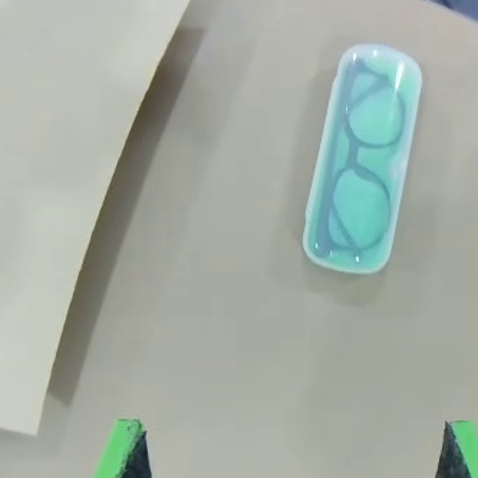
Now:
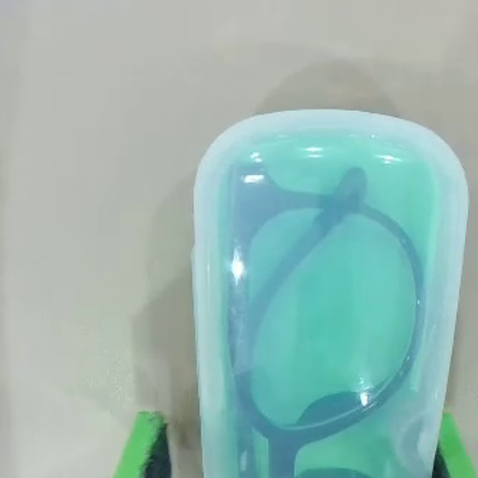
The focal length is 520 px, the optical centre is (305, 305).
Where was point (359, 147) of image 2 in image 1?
[396, 64]
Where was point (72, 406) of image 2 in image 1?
[251, 153]
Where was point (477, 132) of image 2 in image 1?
[433, 81]
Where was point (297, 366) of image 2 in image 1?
[368, 123]
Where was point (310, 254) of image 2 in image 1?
[377, 90]
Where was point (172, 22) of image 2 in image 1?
[333, 23]
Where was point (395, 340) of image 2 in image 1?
[401, 122]
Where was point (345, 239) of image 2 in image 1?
[388, 88]
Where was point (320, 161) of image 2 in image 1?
[384, 65]
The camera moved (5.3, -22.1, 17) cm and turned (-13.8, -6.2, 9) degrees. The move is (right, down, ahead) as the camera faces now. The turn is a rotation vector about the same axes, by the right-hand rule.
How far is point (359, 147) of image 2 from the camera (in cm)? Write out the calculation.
In image 1: (396, 64)
Lens distortion: too large to triangulate
Estimated depth ≈ 10.9 cm
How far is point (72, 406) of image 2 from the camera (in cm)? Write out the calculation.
In image 1: (251, 153)
Lens distortion: too large to triangulate
Estimated depth ≈ 15.8 cm
